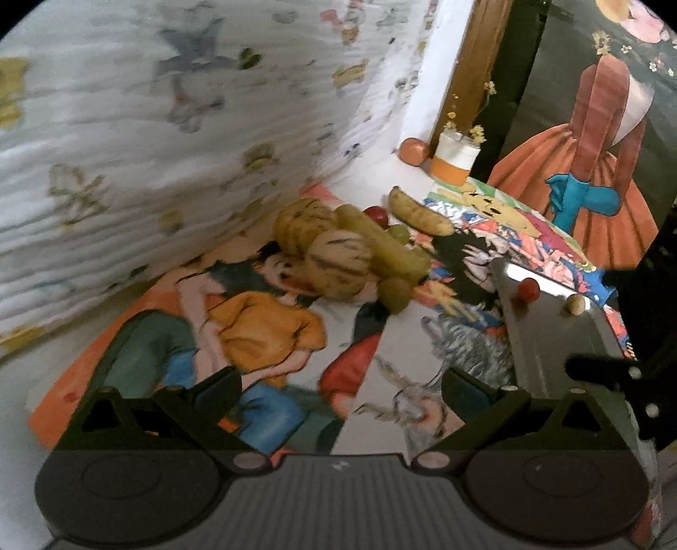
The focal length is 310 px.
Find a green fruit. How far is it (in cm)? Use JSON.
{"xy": [393, 291], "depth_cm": 23.8}
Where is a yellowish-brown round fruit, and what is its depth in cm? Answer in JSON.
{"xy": [339, 257], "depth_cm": 21.5}
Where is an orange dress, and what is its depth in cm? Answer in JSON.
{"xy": [532, 169], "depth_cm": 71.9}
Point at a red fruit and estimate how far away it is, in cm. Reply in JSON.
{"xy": [527, 289], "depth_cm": 30.4}
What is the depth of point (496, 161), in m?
0.762
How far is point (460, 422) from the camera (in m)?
0.179
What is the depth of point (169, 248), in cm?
17.3
